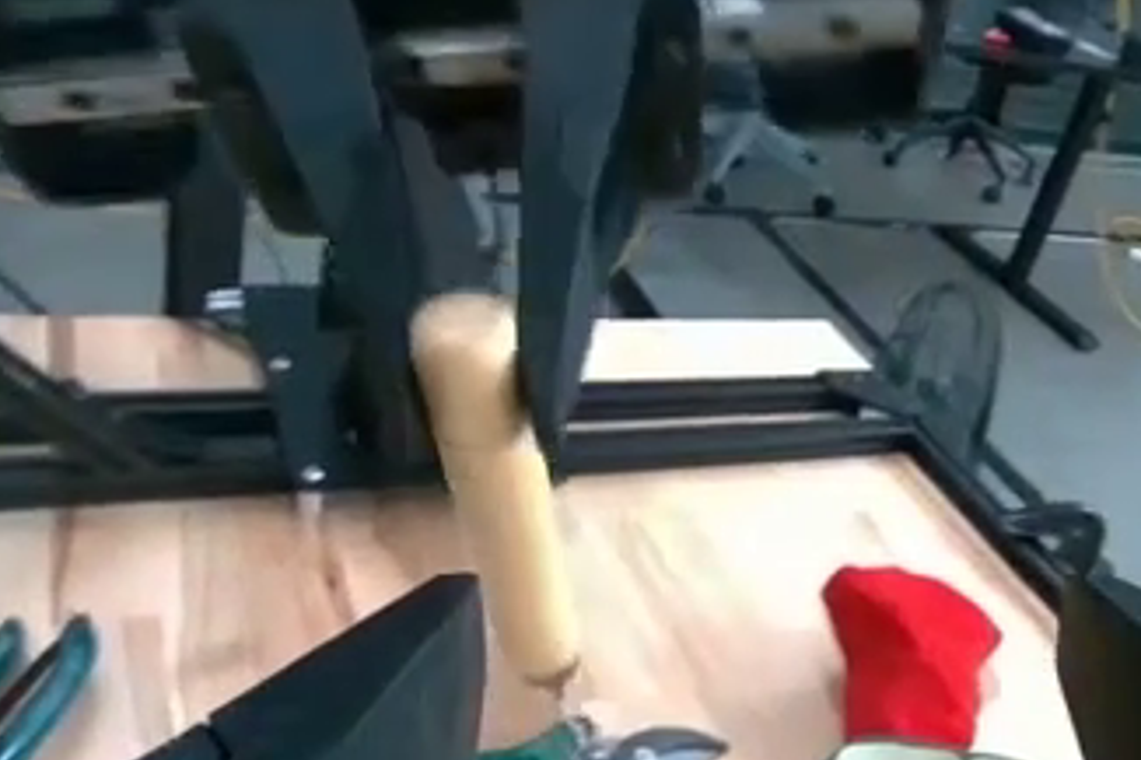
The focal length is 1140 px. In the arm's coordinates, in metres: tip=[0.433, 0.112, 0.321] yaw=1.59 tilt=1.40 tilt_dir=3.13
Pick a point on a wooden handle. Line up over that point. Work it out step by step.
Wooden handle: at (467, 327)
Going straight down, the gripper lands: below the picture
Error right in the picture ≈ -0.043 m
Error up in the picture ≈ 0.069 m
Picture right, in the arm's axes = (cos(yaw), sin(yaw)) = (cos(1.59), sin(1.59)) = (-0.019, 1.000)
Picture up, in the arm's axes = (-sin(yaw), cos(yaw)) = (-1.000, -0.019)
Move = error right × picture right + error up × picture up = -0.043 × (-0.019, 1.000) + 0.069 × (-1.000, -0.019) = (-0.068, -0.044) m
New position = tip + move = (0.433, 0.112) + (-0.068, -0.044) = (0.365, 0.068) m
Length of the move = √((-0.068)² + (-0.044)²) = 0.081 m
Already lined up (within 0.02 m)? 0.081 ≥ 0.02, so no
